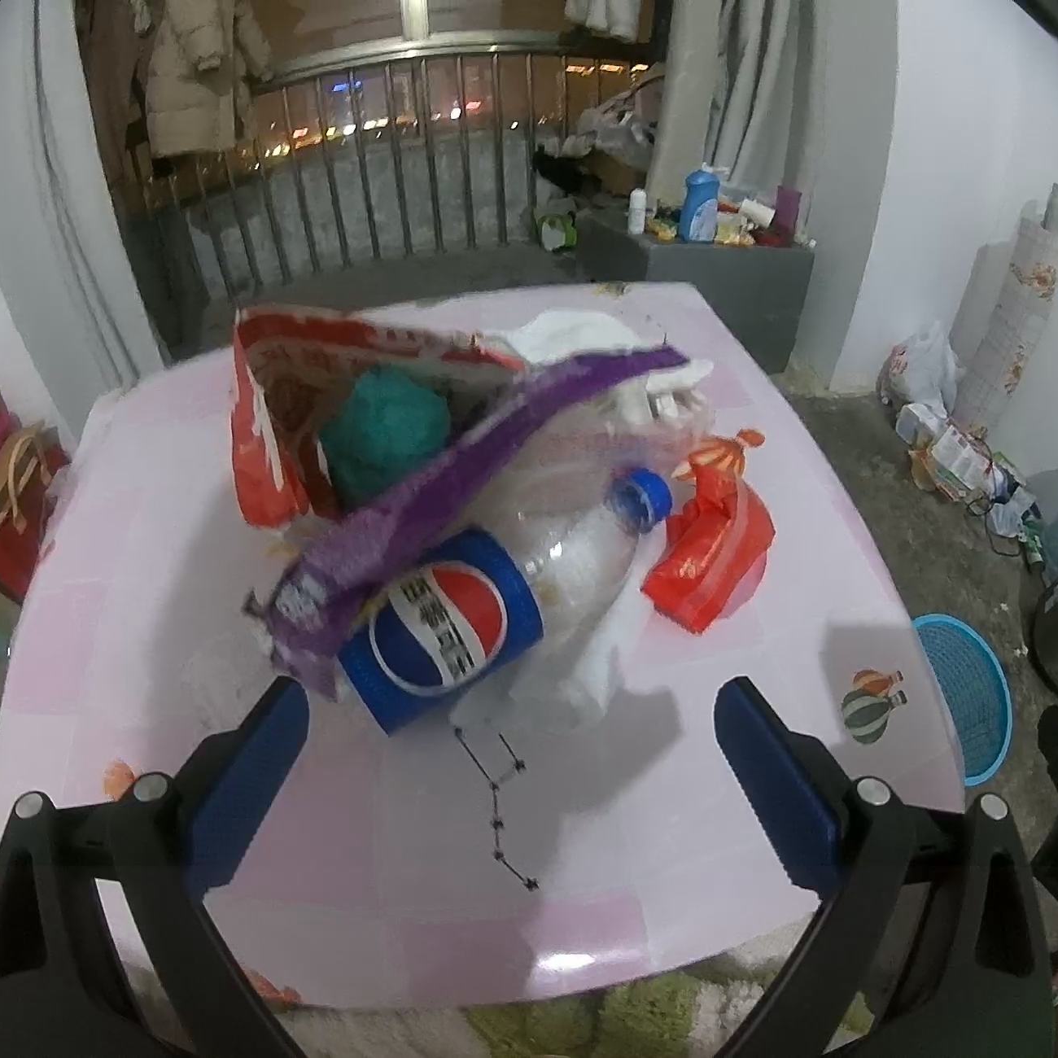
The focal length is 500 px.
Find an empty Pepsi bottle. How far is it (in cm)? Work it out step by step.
Pixel: (472, 602)
Edge pixels: (476, 527), (540, 641)
Size in pixels = sqrt((540 - 476)^2 + (641 - 527)^2) = 131 px
Physical size ≈ 5.1 cm
Depth = focal length * physical size / size in pixels = 500 * 5.1 / 131 = 19.5 cm
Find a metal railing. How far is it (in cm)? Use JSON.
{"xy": [342, 194], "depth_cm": 169.9}
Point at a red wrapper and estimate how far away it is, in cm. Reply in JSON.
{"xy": [710, 545], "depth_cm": 22.0}
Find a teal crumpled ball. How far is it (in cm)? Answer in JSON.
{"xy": [384, 435], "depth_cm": 21.0}
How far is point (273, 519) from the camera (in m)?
0.177
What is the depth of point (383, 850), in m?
0.170
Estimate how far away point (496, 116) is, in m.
1.540
